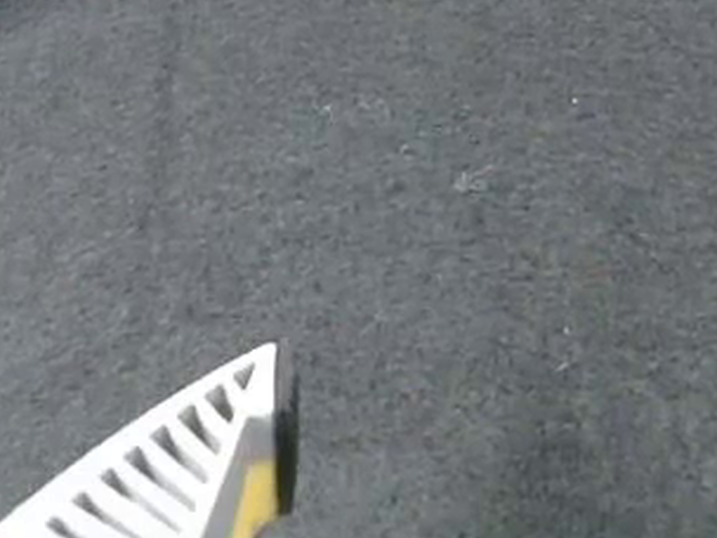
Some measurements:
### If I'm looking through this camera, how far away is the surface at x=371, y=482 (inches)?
6.6

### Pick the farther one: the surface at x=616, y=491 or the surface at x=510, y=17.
surface at x=510, y=17

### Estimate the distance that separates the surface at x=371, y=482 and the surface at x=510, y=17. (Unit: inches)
4.3

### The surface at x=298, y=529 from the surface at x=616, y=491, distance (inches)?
1.9

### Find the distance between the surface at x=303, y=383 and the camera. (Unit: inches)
7.2

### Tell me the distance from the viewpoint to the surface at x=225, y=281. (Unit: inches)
8.1

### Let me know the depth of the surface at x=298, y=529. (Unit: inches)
6.6

